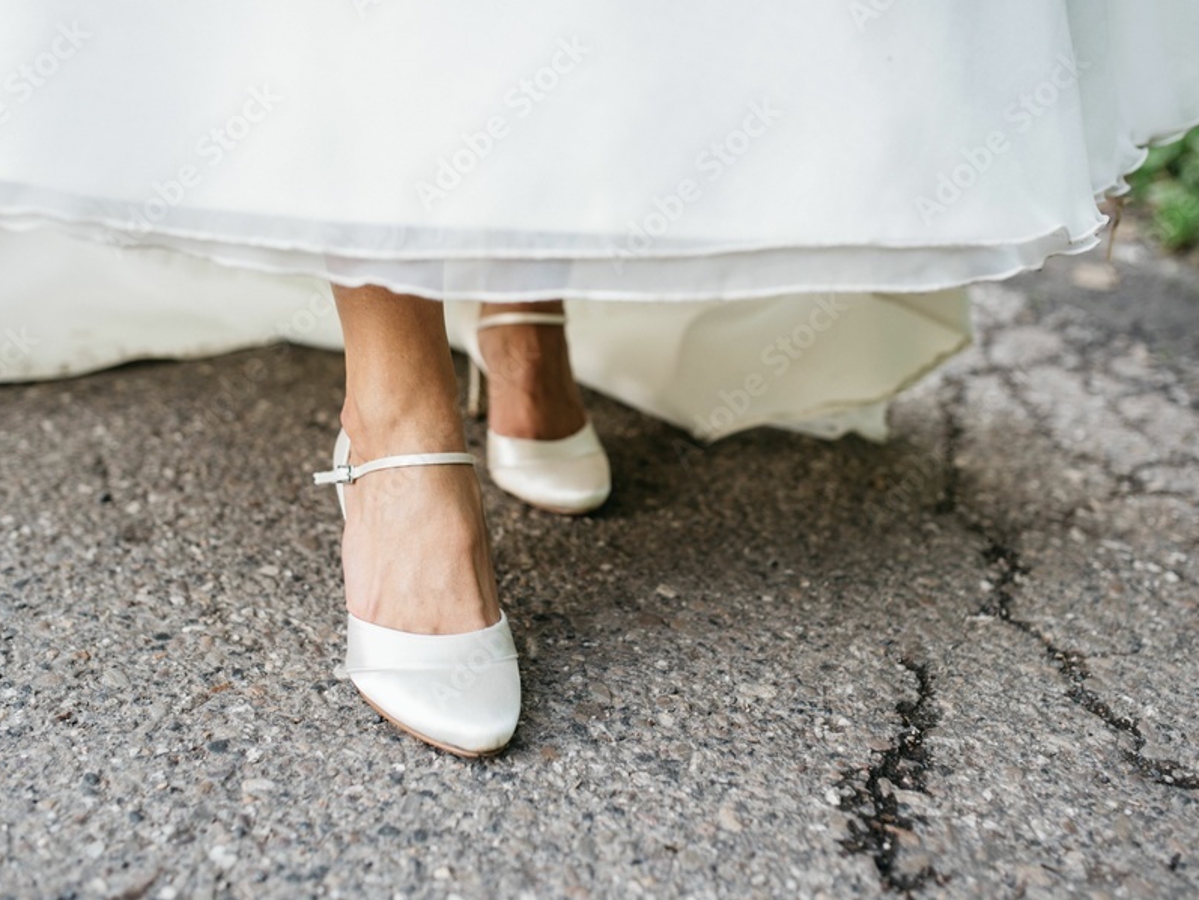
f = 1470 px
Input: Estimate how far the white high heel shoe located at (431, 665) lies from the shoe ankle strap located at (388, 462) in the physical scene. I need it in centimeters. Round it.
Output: I get 10 cm.
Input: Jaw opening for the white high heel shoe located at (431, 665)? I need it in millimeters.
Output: Probably around 77 mm.
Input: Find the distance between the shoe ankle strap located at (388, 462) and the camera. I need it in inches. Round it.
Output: Roughly 28 in from the viewpoint.
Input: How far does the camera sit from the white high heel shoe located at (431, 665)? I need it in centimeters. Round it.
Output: Its depth is about 69 cm.
